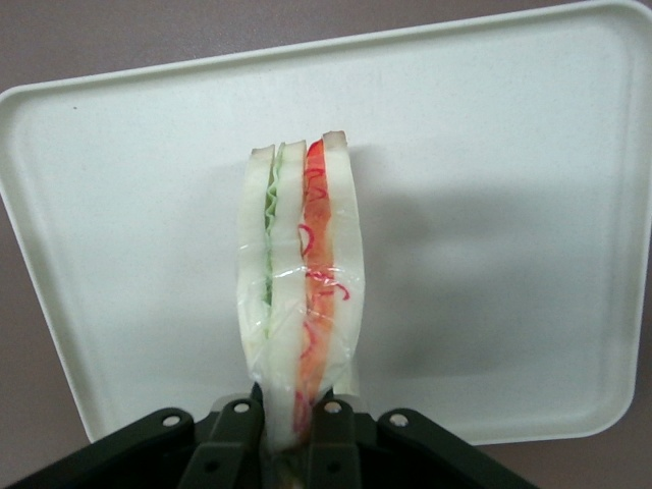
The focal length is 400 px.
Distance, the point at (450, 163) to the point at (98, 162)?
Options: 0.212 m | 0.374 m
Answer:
0.212 m
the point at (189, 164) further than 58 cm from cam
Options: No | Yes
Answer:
No
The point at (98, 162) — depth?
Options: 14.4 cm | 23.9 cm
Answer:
23.9 cm
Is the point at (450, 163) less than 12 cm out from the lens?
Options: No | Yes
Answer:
No
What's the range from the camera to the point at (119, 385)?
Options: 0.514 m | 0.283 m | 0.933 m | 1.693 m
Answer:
0.283 m
